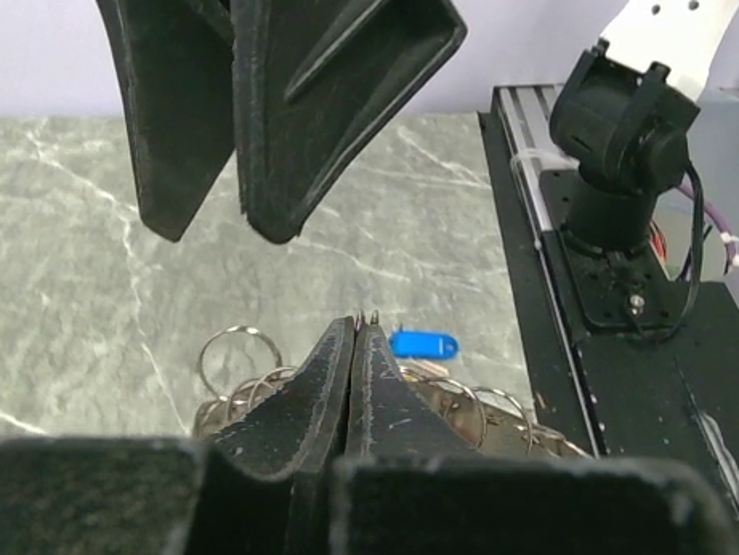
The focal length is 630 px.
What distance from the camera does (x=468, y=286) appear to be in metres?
0.47

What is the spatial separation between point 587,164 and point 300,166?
32.9cm

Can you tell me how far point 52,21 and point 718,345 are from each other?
28.29 inches

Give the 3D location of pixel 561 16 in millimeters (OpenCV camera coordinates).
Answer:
(209, -284, 669)

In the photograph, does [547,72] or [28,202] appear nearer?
[28,202]

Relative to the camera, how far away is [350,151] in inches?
6.49

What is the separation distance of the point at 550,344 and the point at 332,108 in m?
0.32

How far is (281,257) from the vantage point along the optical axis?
509 millimetres

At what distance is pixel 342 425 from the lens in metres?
0.09

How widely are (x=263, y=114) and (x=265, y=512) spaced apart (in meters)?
0.12

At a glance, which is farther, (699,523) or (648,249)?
(648,249)

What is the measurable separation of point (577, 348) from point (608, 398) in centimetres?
4.3

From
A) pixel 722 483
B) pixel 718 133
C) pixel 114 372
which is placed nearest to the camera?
pixel 722 483

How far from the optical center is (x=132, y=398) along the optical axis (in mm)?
408

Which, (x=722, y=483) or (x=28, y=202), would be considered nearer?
(x=722, y=483)

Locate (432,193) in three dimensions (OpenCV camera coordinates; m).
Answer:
(0.057, -0.077, 0.570)

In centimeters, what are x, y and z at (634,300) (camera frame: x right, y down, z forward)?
(18.5, 1.6, 43.4)

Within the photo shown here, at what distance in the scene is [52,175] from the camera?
0.61m

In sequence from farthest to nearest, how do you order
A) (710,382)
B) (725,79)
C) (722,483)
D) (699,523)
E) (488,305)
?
(725,79) → (488,305) → (710,382) → (722,483) → (699,523)

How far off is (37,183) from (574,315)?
1.657ft

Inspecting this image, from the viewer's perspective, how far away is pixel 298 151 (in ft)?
0.51

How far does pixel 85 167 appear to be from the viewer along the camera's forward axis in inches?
24.48

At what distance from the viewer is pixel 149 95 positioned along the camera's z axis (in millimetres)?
196
